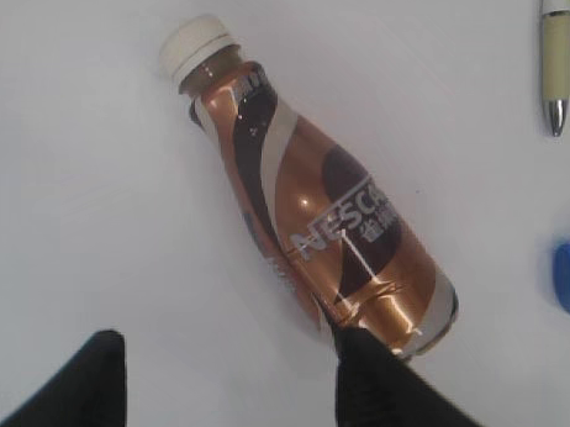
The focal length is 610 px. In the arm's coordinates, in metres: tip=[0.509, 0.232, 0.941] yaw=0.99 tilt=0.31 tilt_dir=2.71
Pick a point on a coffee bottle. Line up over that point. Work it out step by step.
Coffee bottle: at (326, 227)
Spot straight below the gripper: (242, 258)
Error right in the image ≈ 0.033 m
Error up in the image ≈ 0.019 m
Image right, in the arm's axes = (cos(yaw), sin(yaw)) = (cos(0.99), sin(0.99)) = (0.549, 0.836)
Image up, in the arm's axes = (-sin(yaw), cos(yaw)) = (-0.836, 0.549)
Move = error right × image right + error up × image up = 0.033 × (0.549, 0.836) + 0.019 × (-0.836, 0.549) = (0.002, 0.038) m
New position = tip + move = (0.509, 0.232) + (0.002, 0.038) = (0.511, 0.270) m
Distance to move = √(0.002² + 0.038²) = 0.038 m
Lined up before moving (within 0.02 m)? 0.038 ≥ 0.02, so no
